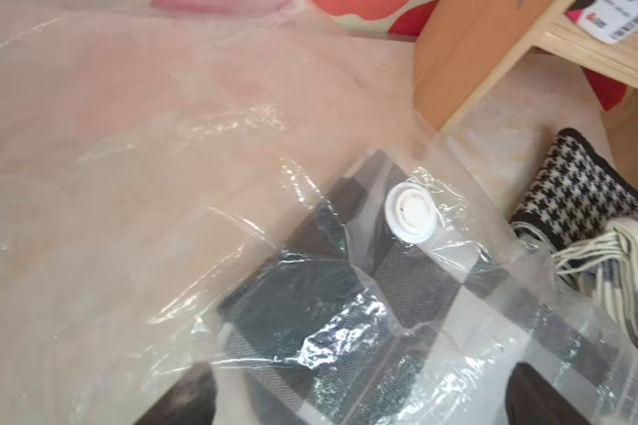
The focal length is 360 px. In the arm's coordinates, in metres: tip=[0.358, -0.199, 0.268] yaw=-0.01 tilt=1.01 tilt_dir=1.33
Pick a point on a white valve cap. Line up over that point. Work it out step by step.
White valve cap: at (411, 232)
Going straight down, the gripper lands at: (263, 386)
Error right in the image ≈ 0.122 m
Error up in the image ≈ 0.125 m
Image right, in the arm's axes = (cos(yaw), sin(yaw)) = (cos(-0.01), sin(-0.01)) = (1.000, -0.010)
Image up, in the arm's axes = (-sin(yaw), cos(yaw)) = (0.010, 1.000)
Move = error right × image right + error up × image up = 0.122 × (1.000, -0.010) + 0.125 × (0.010, 1.000) = (0.123, 0.124) m
Goal = tip + move = (0.358, -0.199) + (0.123, 0.124) = (0.481, -0.075) m
Distance to move = √(0.123² + 0.124²) = 0.175 m
Lined up before the move (within 0.02 m)? 0.175 ≥ 0.02, so no
